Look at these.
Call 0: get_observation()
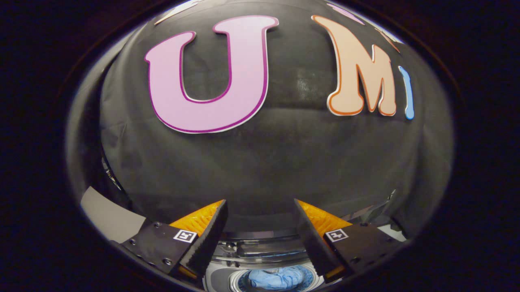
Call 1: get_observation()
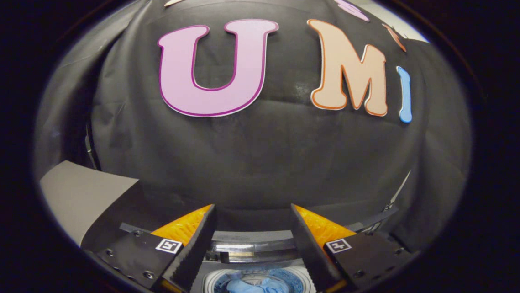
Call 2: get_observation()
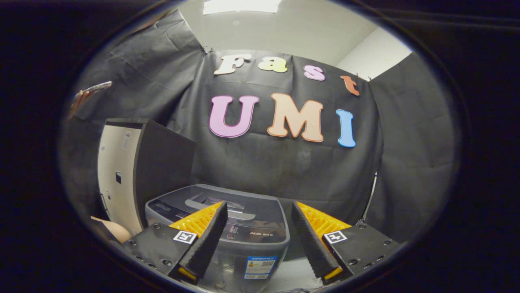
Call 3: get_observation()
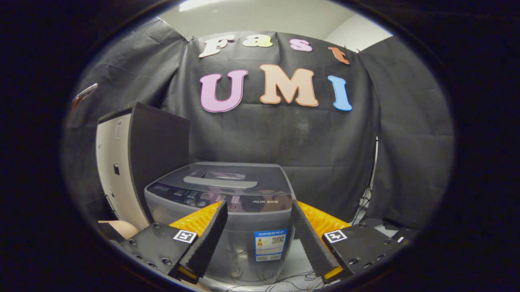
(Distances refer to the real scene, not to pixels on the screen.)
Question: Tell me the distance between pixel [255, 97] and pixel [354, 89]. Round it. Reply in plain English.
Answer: Around 67 cm.

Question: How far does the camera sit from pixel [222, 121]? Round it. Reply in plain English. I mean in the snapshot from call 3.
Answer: Close to 64 cm.

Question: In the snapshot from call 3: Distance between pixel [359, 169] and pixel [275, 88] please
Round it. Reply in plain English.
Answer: Close to 77 cm.

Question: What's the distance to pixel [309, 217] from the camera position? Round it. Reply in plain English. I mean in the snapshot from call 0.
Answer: 10 cm from the camera.

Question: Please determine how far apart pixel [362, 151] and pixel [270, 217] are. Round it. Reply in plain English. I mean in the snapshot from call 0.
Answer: It's about 37 cm.

